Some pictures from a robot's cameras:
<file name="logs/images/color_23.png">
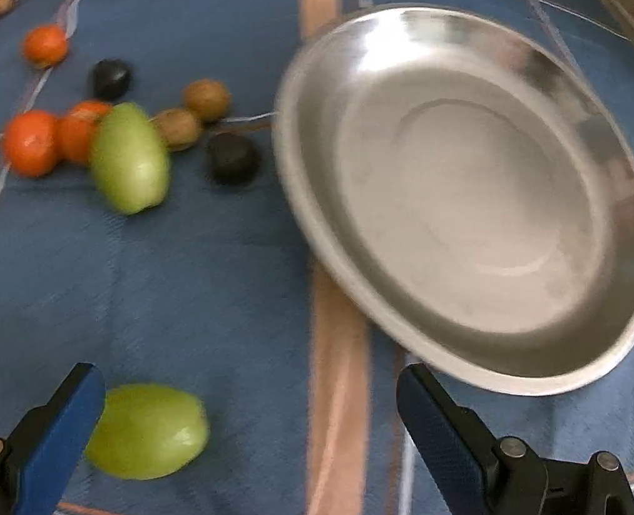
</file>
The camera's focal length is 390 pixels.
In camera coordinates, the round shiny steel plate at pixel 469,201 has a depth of 19.7 cm.
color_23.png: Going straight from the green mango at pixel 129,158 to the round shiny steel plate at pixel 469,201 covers 17.3 cm.
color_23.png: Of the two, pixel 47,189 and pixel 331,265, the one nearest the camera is pixel 331,265.
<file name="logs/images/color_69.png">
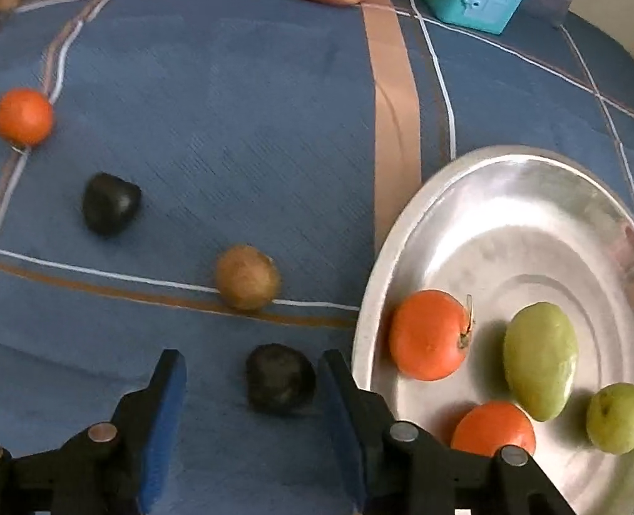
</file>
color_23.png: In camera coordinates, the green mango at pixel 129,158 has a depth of 15.4 cm.
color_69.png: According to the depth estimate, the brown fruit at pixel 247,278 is 14.4 cm from the camera.
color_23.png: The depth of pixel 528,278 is 18.4 cm.
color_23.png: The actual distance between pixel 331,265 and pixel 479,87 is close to 18.1 cm.
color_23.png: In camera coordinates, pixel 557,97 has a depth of 21.7 cm.
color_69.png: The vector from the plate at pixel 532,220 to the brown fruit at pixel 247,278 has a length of 16.5 cm.
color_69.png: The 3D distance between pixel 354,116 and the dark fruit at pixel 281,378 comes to 13.8 cm.
